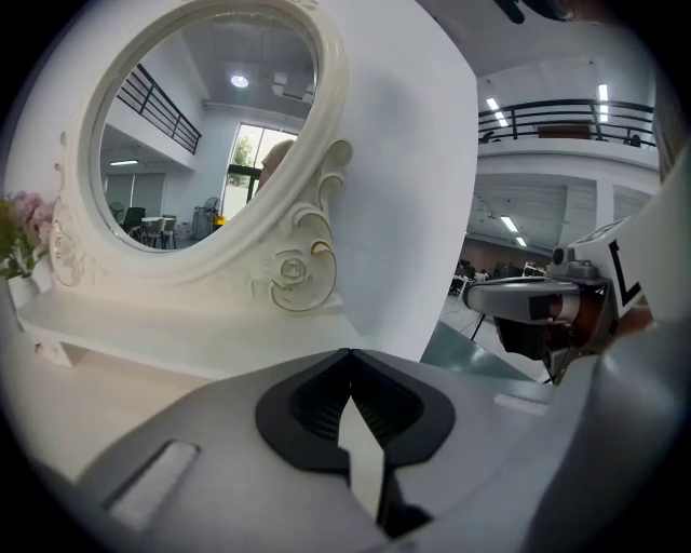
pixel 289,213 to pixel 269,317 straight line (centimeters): 18
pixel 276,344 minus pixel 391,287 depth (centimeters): -23
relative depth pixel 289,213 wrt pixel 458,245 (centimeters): -34
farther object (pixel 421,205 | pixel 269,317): pixel 421,205
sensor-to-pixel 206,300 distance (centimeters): 22
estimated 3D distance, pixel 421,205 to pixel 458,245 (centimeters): 30
